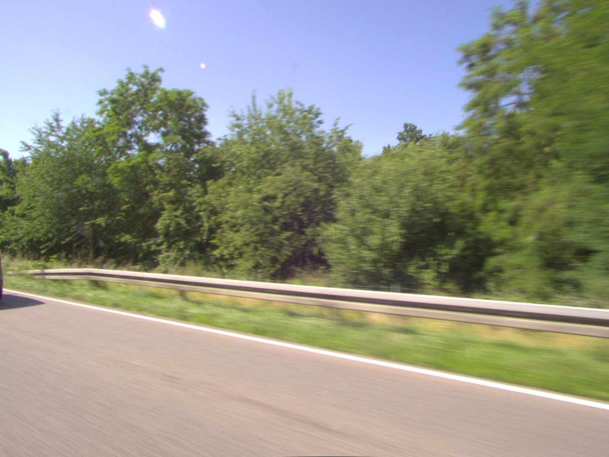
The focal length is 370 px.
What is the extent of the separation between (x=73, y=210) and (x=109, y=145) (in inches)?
224

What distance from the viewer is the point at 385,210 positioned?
14897mm

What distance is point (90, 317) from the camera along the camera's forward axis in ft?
24.9

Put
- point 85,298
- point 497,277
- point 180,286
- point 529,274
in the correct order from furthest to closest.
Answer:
point 497,277 > point 529,274 > point 85,298 > point 180,286

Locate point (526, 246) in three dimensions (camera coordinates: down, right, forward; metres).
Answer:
(0.67, 8.59, 13.95)

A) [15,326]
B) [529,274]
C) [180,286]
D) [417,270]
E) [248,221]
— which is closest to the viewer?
[15,326]

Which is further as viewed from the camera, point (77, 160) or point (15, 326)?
point (77, 160)

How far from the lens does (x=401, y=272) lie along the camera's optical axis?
568 inches

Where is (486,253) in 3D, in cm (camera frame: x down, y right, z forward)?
(105, 807, 1609)

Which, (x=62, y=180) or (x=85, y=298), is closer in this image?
(x=85, y=298)

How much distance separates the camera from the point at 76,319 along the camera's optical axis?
743 centimetres

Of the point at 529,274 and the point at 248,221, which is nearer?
the point at 529,274

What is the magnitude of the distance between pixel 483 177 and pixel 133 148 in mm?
24075

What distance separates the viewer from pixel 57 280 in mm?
12219

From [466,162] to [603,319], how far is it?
1013cm

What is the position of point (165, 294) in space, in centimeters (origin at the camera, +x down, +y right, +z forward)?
(160, -347, 964)

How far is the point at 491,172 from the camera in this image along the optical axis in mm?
16741

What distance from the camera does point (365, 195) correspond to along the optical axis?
16.0 metres

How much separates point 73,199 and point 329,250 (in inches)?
758

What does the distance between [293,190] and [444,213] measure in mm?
7849

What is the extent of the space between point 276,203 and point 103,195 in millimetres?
11819

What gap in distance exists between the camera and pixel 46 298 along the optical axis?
33.0 feet

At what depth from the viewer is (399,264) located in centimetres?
1563
